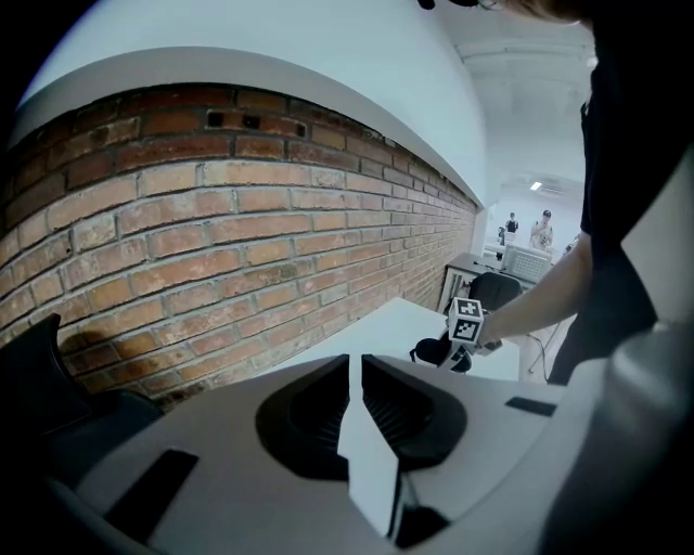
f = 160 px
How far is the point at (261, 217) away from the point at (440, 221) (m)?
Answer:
It comes to 1.171 meters.
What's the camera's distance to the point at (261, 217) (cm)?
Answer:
Estimated at 32.6 centimeters.
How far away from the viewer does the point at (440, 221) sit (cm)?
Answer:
107.1 centimeters or so.
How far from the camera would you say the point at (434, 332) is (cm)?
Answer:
58.7 centimeters, roughly.
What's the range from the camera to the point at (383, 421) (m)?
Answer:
Roughly 0.079 meters from the viewpoint.
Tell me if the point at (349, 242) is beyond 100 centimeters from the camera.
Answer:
no
